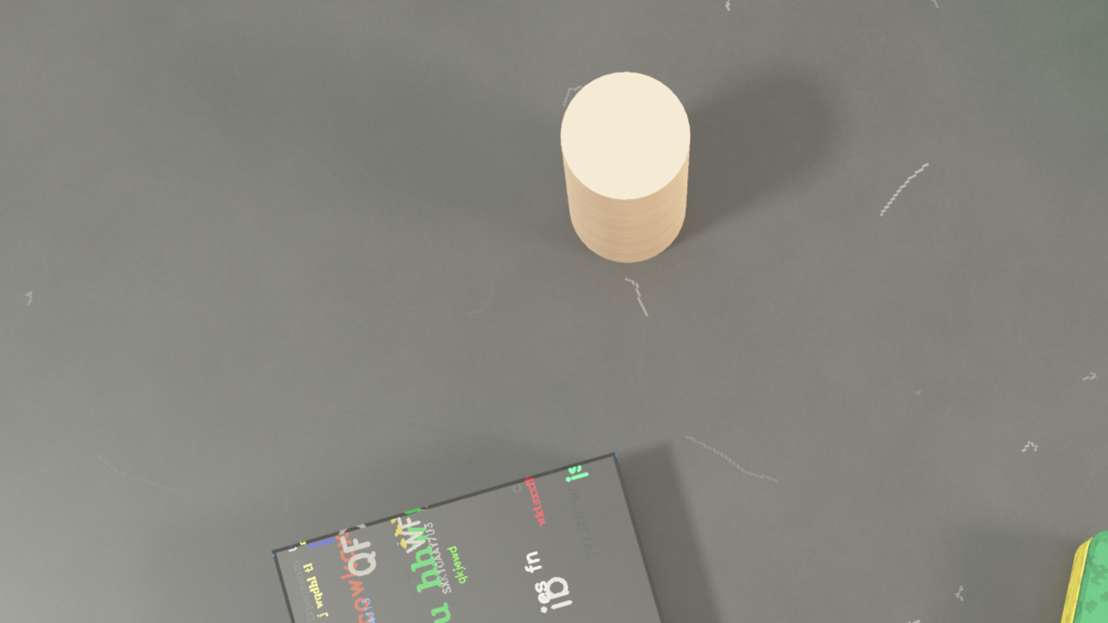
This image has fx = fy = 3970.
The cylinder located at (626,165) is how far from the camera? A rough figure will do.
29 in.
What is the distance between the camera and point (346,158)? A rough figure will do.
32 in.
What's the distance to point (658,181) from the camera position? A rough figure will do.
29 in.
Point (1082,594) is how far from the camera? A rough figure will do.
30 in.
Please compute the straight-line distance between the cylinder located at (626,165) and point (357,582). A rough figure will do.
4 in.
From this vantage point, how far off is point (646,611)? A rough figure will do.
30 in.
